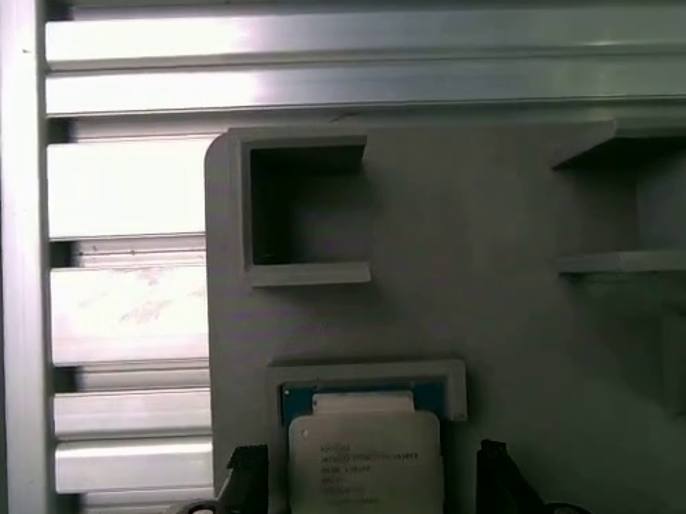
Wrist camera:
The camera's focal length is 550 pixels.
the grey fixture seen at column 492, row 314 depth (from camera) (cm): 17.0
the cpu seen at column 366, row 478 → the grey fixture seen at column 492, row 314 length (cm): 6.2
the cpu seen at column 366, row 478 depth (cm): 15.1
camera depth of the spot at column 260, row 305 (cm): 16.8
